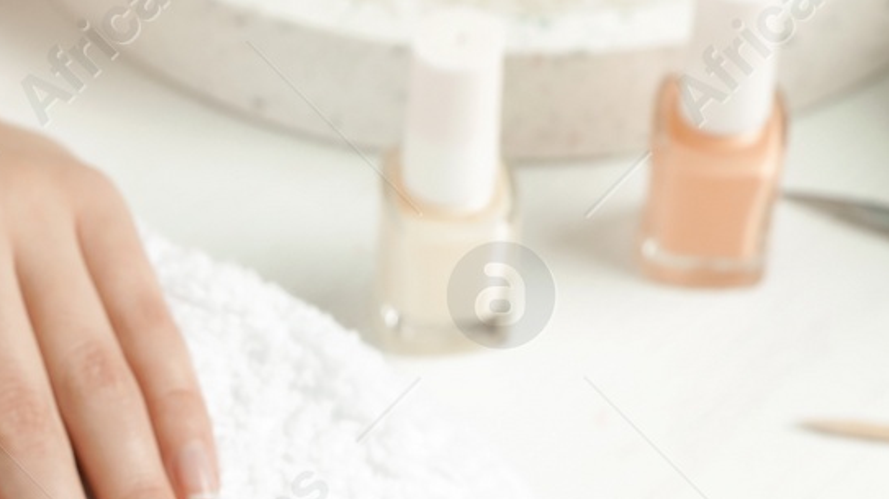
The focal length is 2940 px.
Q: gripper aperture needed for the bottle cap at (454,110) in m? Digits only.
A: 0.018
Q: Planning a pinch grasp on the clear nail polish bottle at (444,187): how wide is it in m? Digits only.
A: 0.025
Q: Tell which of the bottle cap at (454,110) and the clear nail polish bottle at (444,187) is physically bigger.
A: clear nail polish bottle
